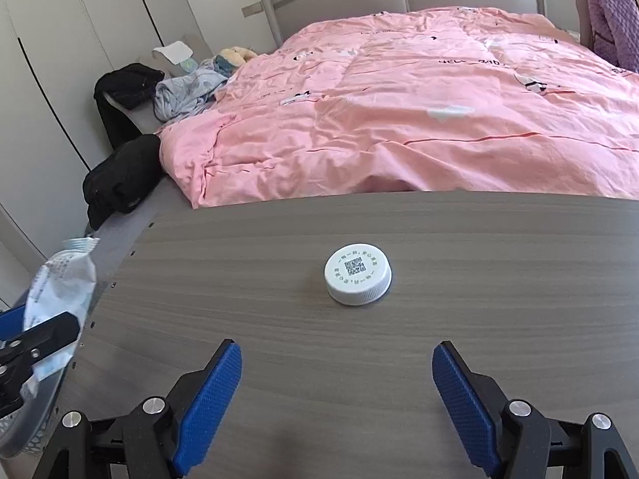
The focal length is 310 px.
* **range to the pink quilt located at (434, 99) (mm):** 495
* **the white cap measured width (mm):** 38
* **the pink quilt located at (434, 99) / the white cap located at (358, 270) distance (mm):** 468
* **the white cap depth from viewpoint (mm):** 180
